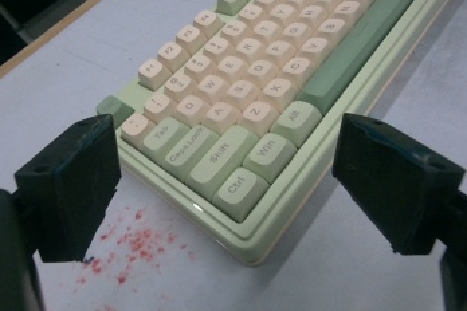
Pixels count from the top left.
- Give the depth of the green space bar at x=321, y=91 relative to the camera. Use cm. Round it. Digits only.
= 15
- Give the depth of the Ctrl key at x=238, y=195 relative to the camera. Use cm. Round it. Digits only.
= 13
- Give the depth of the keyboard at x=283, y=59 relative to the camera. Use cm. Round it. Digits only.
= 17
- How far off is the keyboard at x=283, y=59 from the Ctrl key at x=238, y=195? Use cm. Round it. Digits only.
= 9
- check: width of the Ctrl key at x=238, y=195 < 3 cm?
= yes
